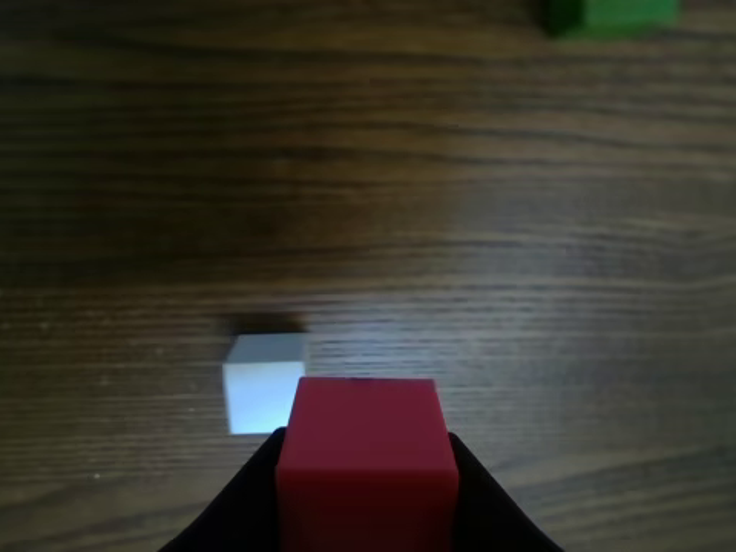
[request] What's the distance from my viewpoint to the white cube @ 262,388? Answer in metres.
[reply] Approximately 0.158 m.
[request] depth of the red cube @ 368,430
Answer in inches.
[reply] 3.2 in.
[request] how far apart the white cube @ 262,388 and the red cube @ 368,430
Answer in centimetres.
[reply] My estimate is 8.4 cm.
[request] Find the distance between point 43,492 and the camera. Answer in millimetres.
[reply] About 195 mm from the camera.
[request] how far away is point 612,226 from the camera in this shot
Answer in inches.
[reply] The camera is 7.2 in from point 612,226.
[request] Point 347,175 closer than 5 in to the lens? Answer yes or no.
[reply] No.
